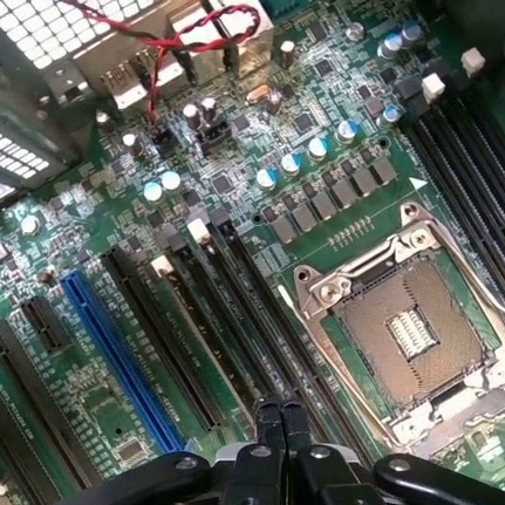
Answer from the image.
### With the gripper opened to 20cm, will the bare processor socket fit between the fingers?
1) No
2) Yes
2

### depth of the bare processor socket
1) 12.0cm
2) 20.6cm
2

